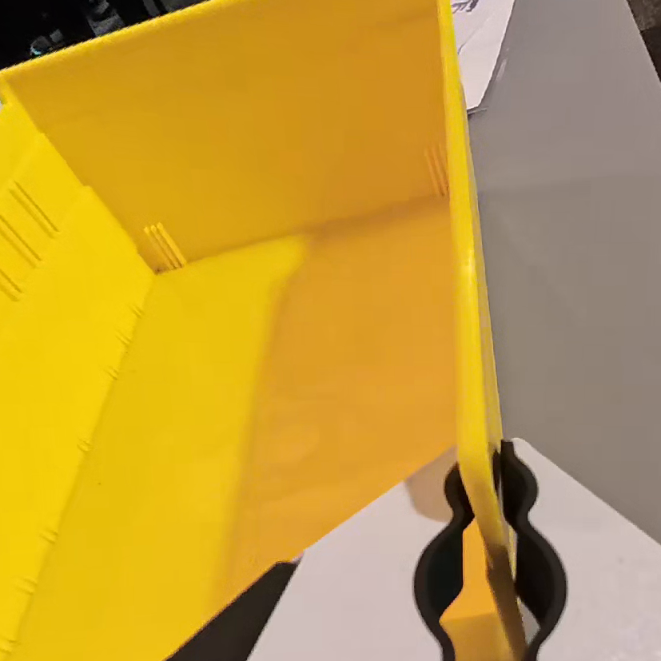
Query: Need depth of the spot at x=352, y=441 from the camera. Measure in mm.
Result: The spot at x=352, y=441 has a depth from the camera of 251mm.
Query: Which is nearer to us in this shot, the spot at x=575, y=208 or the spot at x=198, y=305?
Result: Looking at the spot at x=575, y=208 and the spot at x=198, y=305, what sits nearer the lens is the spot at x=575, y=208.
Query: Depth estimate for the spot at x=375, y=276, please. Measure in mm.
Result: By my estimate, the spot at x=375, y=276 is 326mm from the camera.
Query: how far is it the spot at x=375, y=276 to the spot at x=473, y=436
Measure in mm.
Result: The distance from the spot at x=375, y=276 to the spot at x=473, y=436 is 217mm.
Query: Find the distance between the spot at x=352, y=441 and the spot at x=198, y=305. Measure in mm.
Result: The distance of the spot at x=352, y=441 from the spot at x=198, y=305 is about 144mm.
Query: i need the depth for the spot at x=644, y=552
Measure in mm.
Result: The distance between the lens and the spot at x=644, y=552 is 84mm.
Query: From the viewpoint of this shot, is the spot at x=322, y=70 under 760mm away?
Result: Yes
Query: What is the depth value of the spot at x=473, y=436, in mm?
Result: Measured from the camera, the spot at x=473, y=436 is 113mm away.
